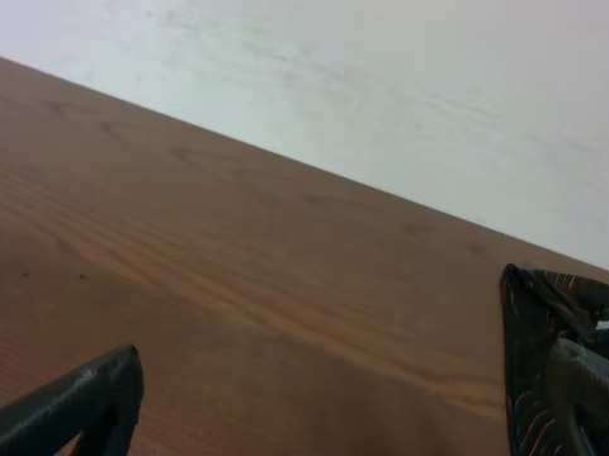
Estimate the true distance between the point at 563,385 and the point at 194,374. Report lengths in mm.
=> approximately 247 mm
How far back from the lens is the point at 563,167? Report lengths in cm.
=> approximately 51.9 cm
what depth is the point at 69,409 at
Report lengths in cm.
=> approximately 7.5 cm
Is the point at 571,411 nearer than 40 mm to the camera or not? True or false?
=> false
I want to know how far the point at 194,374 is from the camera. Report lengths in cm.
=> approximately 28.3 cm
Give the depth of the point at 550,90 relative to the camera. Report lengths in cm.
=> approximately 48.6 cm
